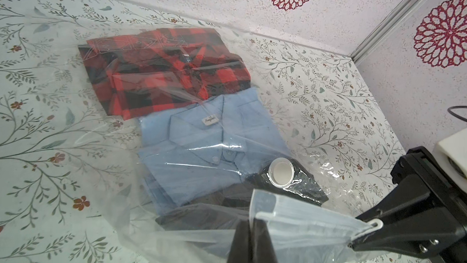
The physical width of the red plaid shirt comes out to 29 centimetres.
